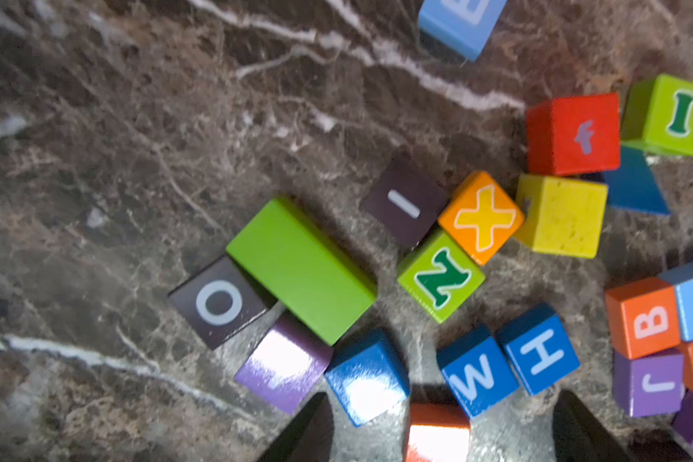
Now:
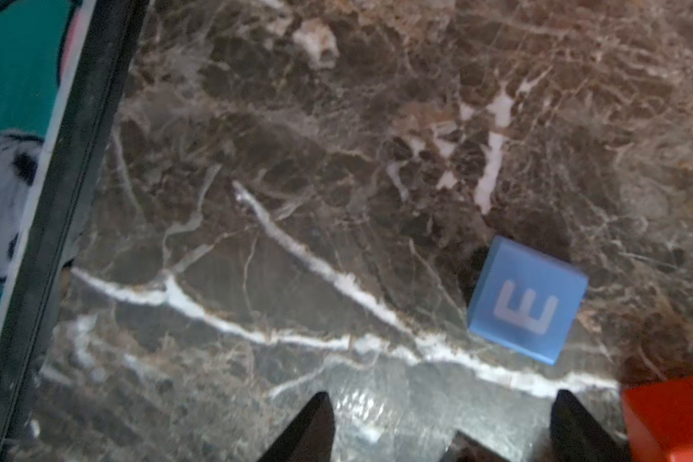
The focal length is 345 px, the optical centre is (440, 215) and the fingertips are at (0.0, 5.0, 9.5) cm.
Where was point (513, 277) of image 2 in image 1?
out of view
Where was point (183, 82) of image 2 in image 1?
out of view
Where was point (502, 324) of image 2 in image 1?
[446, 11]
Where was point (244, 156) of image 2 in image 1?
out of view
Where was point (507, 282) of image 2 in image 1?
out of view
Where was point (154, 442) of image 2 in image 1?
[113, 107]
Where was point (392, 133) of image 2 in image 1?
out of view
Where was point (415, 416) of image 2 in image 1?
[366, 112]
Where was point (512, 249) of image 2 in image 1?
out of view
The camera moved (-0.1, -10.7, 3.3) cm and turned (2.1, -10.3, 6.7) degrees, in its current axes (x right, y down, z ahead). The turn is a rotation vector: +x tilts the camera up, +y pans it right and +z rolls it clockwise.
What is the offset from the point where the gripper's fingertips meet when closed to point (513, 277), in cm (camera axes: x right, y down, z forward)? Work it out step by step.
Same point in image 1: out of view, so can't triangulate
Estimated depth ≈ 10.8 cm
Right of the camera = (x - centre x) * depth / focal length = (513 - 440) * 10.8 / 345 = 2.3 cm
Down from the camera = (y - centre y) * depth / focal length = (277 - 215) * 10.8 / 345 = 1.9 cm
From the fingertips = (right, down, depth) - fingertips = (2.3, 1.9, 10.8) - (0.0, 5.0, 9.5) = (2.3, -3.1, 1.3) cm
Would closing now pinch that exact spot? no
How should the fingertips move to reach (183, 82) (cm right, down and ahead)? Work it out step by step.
Same point in image 1: out of view, so can't triangulate
Estimated depth ≈ 12.3 cm
Right of the camera ≈ -9.2 cm
Down from the camera ≈ -4.4 cm
From the fingertips = (right, down, depth) - fingertips = (-9.2, -4.4, 12.3) - (0.0, 5.0, 9.5) = (-9.2, -9.4, 2.8) cm
Would closing now pinch that exact spot? no
